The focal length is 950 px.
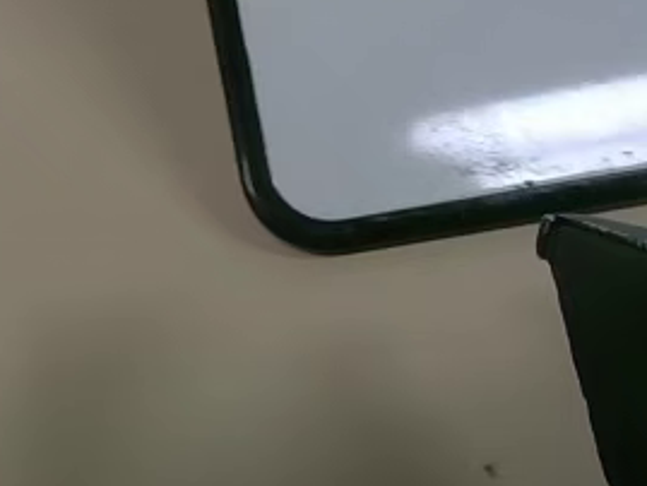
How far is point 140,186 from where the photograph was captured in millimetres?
172

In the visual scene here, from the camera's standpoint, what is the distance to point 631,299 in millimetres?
92

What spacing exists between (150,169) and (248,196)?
25 mm

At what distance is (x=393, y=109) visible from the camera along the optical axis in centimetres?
16.4

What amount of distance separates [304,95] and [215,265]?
0.033 metres

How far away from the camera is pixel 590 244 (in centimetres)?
10.0

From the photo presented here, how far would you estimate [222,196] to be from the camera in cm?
17.3

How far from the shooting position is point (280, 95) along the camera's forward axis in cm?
16.2

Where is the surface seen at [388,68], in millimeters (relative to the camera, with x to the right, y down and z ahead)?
(11, -30, 166)

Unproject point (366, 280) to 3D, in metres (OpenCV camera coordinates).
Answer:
(0.007, 0.006, 0.159)

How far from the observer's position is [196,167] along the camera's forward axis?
0.178 m

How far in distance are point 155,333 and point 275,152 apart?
0.120ft

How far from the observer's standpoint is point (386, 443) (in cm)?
12.7

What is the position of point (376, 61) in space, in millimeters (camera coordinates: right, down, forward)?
(9, -31, 166)

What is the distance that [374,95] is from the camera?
0.540 ft
